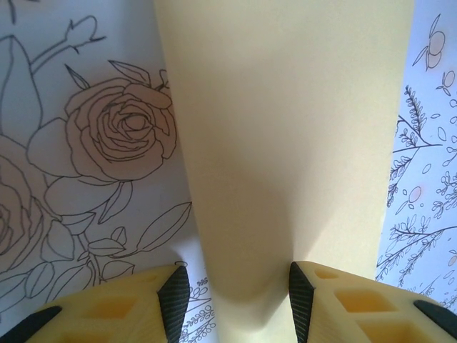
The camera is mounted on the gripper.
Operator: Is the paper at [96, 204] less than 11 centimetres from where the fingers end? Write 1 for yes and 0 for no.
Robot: 1
